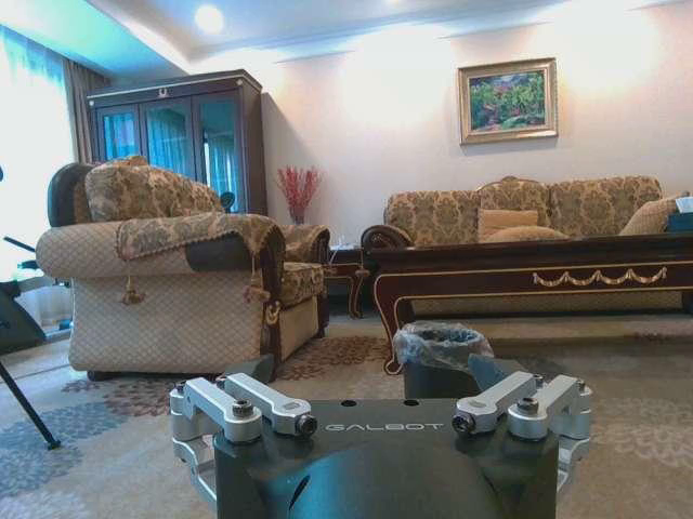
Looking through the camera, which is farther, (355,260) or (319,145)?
(319,145)

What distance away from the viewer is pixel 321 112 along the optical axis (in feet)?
12.86

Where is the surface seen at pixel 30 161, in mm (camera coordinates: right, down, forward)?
(-2659, -881, 3506)

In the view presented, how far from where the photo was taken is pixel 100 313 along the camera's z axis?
1.81m

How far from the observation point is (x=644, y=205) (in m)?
2.96

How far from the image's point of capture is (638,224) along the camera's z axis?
113.34 inches

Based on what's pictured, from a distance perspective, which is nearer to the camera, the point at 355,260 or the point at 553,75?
the point at 355,260

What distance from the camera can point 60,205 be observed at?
1746 millimetres

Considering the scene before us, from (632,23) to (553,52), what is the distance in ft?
2.02

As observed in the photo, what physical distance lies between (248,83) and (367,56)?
3.583ft

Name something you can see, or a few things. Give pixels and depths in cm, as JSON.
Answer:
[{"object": "table", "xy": [530, 276], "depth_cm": 160.9}, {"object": "bin", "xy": [437, 357], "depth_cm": 106.9}]

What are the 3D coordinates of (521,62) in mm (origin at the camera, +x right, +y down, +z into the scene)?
(1432, -1724, 3557)

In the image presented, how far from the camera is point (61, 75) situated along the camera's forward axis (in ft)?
12.58

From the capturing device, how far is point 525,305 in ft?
8.92

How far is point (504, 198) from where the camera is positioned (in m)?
3.39

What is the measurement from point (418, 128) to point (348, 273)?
5.145 feet

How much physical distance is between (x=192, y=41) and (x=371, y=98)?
179.1 cm

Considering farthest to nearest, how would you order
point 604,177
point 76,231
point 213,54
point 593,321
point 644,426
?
point 213,54, point 604,177, point 593,321, point 76,231, point 644,426
